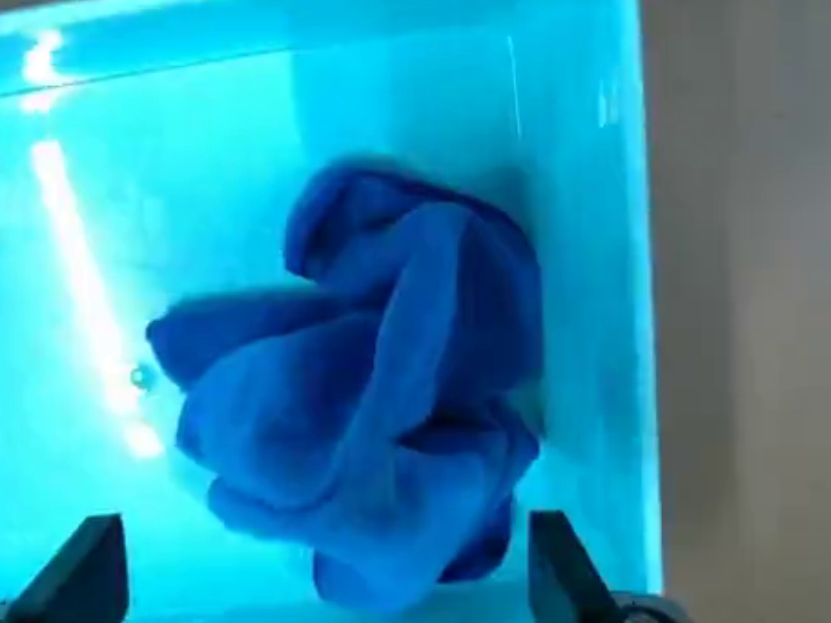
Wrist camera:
the blue rag vertical alignment error from the gripper's centerline, hand camera: 0.003 m up
TCP to the blue rag along tool axis: 0.057 m
